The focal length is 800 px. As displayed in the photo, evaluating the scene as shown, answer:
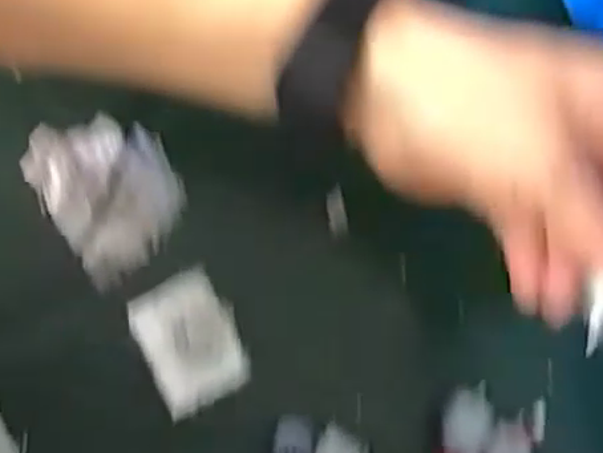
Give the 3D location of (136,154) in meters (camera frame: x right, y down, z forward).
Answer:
(-0.069, -0.030, 0.331)

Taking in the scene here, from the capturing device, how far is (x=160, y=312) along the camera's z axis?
1.077ft

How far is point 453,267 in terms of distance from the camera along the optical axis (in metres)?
0.40

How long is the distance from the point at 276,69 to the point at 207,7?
0.03m

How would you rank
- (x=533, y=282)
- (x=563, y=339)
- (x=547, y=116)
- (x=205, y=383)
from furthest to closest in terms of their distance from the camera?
(x=563, y=339)
(x=205, y=383)
(x=533, y=282)
(x=547, y=116)

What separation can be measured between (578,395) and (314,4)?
0.24m

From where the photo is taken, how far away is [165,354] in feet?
1.07

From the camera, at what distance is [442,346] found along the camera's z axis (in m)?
0.40

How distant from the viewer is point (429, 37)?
24.6 cm

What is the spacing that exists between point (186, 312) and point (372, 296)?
0.12 metres

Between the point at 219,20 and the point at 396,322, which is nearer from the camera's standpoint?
the point at 219,20

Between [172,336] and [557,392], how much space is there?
18.9cm

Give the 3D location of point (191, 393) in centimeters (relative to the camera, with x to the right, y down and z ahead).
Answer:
(-4.5, 6.9, 32.8)

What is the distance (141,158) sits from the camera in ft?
1.09

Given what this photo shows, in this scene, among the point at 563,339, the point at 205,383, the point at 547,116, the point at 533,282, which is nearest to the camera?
the point at 547,116

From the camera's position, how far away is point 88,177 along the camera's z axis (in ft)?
1.11

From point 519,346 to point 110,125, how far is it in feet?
0.72

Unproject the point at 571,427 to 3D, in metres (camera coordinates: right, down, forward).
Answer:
(0.128, 0.095, 0.384)

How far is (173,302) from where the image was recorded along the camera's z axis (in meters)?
0.33

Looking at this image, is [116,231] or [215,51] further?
[116,231]

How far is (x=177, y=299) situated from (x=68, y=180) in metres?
0.07

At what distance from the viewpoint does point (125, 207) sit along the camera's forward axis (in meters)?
0.33

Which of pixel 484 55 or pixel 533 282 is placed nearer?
pixel 484 55
